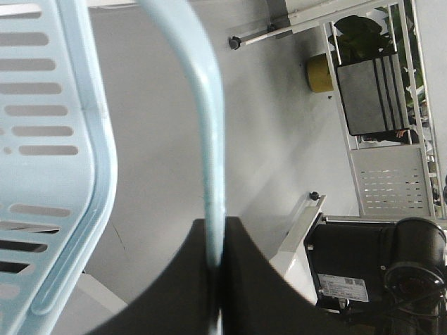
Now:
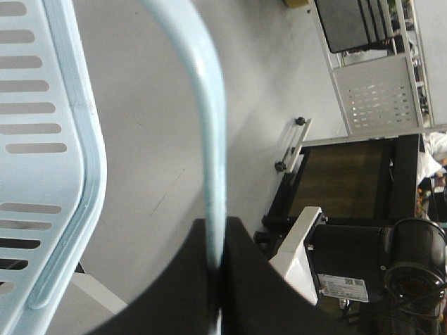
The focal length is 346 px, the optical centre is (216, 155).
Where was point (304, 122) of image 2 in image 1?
[318, 198]
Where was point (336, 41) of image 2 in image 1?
[356, 125]
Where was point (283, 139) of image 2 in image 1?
[296, 210]
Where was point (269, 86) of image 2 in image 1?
[289, 158]
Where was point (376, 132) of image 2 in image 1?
[388, 216]
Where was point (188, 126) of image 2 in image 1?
hidden
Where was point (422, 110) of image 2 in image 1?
[434, 200]
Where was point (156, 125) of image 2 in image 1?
[185, 176]
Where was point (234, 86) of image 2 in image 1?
[257, 152]
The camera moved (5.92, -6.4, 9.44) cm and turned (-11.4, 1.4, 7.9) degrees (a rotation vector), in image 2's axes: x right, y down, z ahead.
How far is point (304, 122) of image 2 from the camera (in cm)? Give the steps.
In image 1: (318, 198)
Lens distortion: small
Corrected for the turn = (318, 198) rotated by (11.4, -1.4, -7.9) degrees = (309, 115)
Parallax in y = 115 - 122 = -7 px, too small to triangulate
Depth ~ 239.2 cm
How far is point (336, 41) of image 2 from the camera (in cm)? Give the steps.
In image 1: (356, 125)
Lens distortion: small
Corrected for the turn = (356, 125) rotated by (11.4, -1.4, -7.9) degrees = (342, 35)
Parallax in x = 342 - 336 = 6 px, too small to triangulate
Depth ~ 178.4 cm
